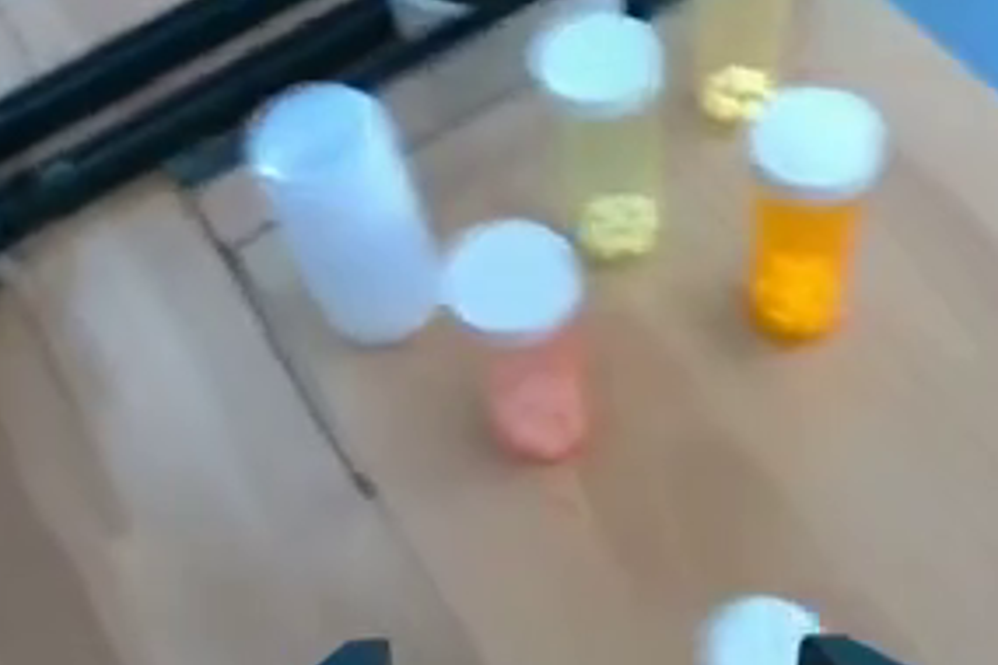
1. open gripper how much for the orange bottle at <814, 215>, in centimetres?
2.2
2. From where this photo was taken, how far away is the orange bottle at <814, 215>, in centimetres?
23.2
